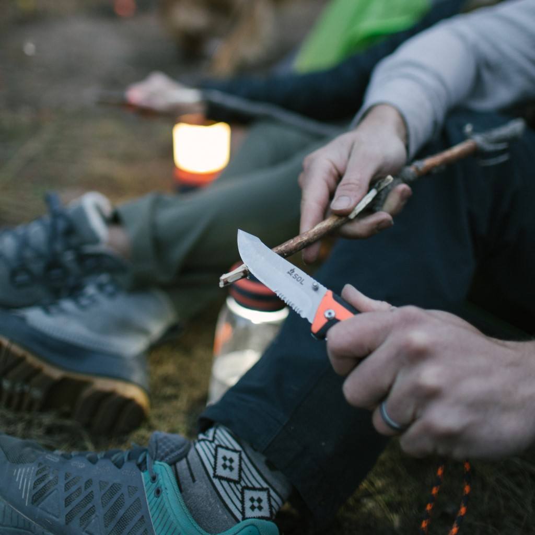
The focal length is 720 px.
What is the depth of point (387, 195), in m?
0.625
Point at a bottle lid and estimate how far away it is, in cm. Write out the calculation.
Location: (254, 294)
Edge pixels: (232, 282), (281, 309)
Size in the image = sqrt((281 - 232)^2 + (309 - 282)^2) = 56 px
Physical size ≈ 6.3 cm
Depth = focal length * physical size / size in the image = 720 * 6.3 / 56 = 81.0 cm
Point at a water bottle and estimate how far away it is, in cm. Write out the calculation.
Location: (243, 333)
Edge pixels: (212, 402), (264, 286)
Size in the image = sqrt((264 - 212)^2 + (402 - 286)^2) = 127 px
Physical size ≈ 15.9 cm
Depth = focal length * physical size / size in the image = 720 * 15.9 / 127 = 90.1 cm
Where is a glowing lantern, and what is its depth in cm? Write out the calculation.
Location: (200, 151)
Edge pixels: (190, 187), (207, 121)
Size in the image = sqrt((207 - 190)^2 + (187 - 121)^2) = 68 px
Physical size ≈ 12.1 cm
Depth = focal length * physical size / size in the image = 720 * 12.1 / 68 = 128.1 cm
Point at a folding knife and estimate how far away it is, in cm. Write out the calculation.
Location: (294, 286)
Edge pixels: (237, 240), (340, 321)
Size in the image = sqrt((340 - 237)^2 + (321 - 240)^2) = 131 px
Physical size ≈ 10.1 cm
Depth = focal length * physical size / size in the image = 720 * 10.1 / 131 = 55.5 cm
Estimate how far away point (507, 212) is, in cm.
72.1
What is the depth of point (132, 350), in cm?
85.4
